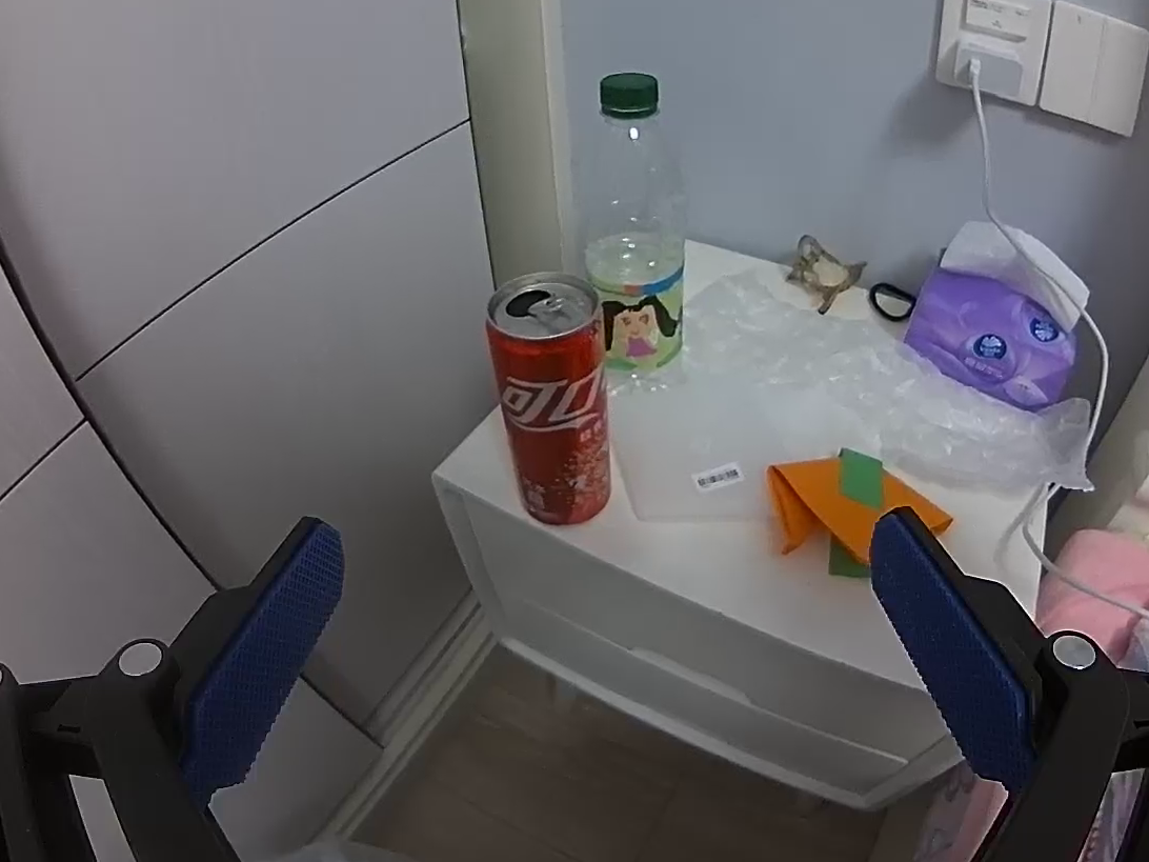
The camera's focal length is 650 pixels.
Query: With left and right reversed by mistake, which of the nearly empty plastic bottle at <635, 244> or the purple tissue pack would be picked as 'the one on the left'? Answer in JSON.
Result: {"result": "the purple tissue pack"}
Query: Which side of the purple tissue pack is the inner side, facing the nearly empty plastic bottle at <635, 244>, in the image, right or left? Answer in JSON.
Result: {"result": "left"}
